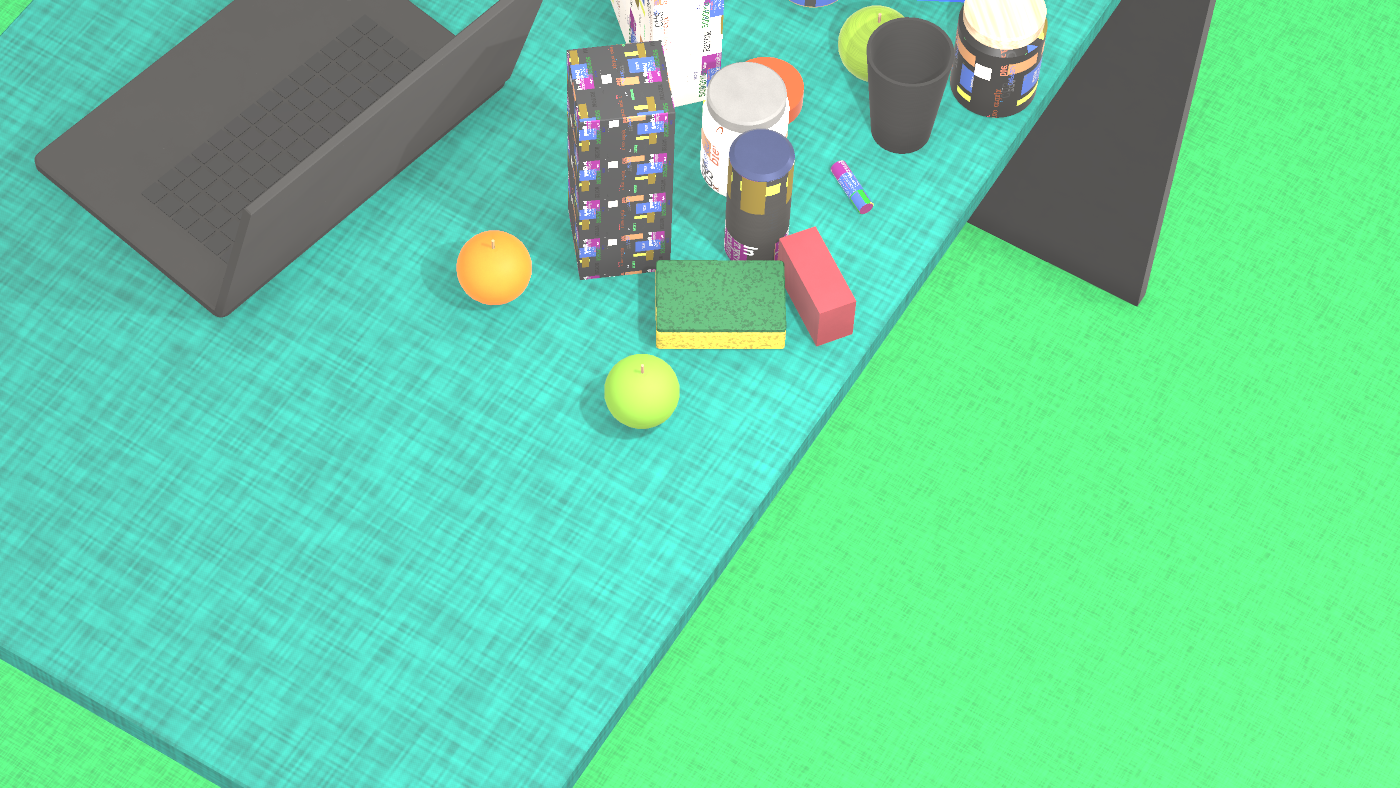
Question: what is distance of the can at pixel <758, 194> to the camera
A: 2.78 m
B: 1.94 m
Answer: A

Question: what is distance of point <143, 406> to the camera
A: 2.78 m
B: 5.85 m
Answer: A

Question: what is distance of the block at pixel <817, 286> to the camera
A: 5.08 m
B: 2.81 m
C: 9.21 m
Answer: B

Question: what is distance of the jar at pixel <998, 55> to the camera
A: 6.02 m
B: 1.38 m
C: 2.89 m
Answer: C

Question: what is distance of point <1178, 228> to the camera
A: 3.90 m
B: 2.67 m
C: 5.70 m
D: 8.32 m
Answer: A

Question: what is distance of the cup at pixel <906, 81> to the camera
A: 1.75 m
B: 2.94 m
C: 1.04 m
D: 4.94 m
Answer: B

